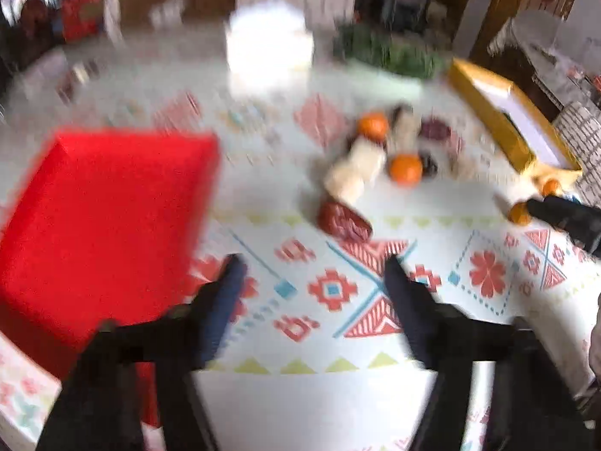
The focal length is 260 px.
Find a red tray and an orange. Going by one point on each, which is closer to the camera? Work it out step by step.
Red tray: pixel (99, 240), depth ≈ 16.8 cm
Orange: pixel (406, 168), depth ≈ 24.4 cm
Depths: 16.8 < 24.4
Closer: red tray
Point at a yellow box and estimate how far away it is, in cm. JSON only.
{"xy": [466, 75], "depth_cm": 43.4}
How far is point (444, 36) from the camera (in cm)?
261.2
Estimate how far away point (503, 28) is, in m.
1.21
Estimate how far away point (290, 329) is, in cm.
16.2
